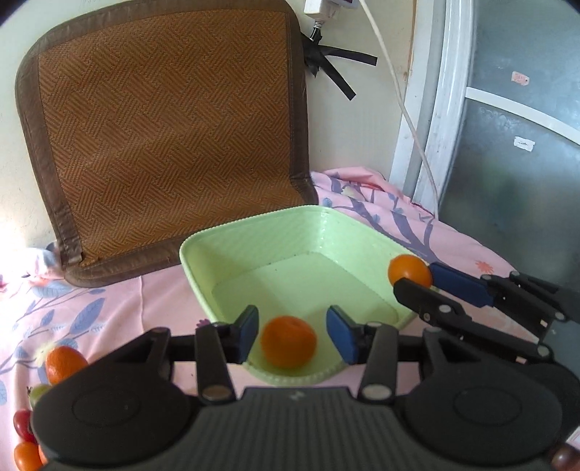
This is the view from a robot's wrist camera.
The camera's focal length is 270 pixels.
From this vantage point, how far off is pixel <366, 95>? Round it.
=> 0.43 m
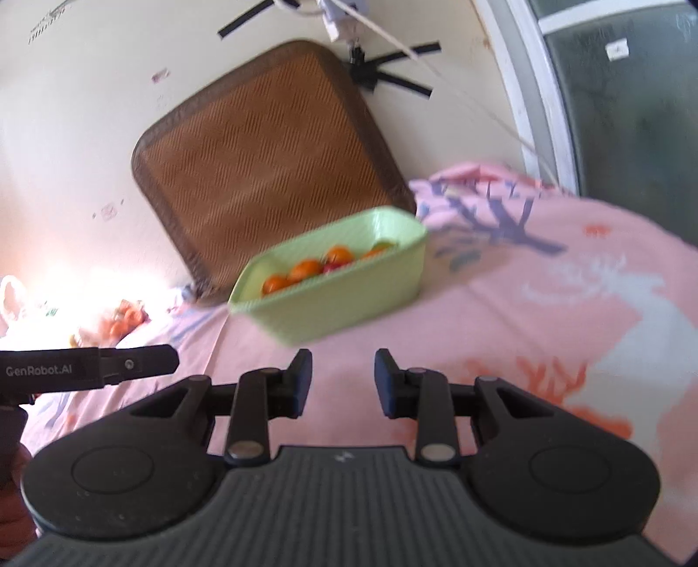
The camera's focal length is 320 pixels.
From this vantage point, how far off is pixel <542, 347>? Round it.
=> 0.16 m
